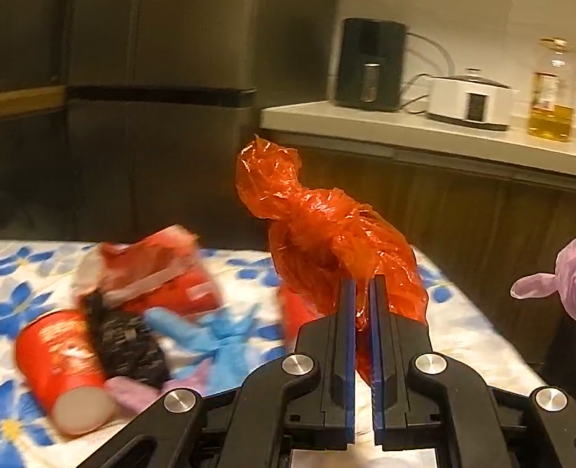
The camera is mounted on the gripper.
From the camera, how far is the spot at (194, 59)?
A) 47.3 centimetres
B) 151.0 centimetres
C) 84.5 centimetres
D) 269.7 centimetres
C
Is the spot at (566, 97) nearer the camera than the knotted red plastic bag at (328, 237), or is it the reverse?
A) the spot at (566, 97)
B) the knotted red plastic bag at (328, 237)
B
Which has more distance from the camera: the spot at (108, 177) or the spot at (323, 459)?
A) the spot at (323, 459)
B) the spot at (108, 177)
B
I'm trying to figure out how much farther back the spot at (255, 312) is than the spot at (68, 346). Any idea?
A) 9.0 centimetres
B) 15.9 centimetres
B
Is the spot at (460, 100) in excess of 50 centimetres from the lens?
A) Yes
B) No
A
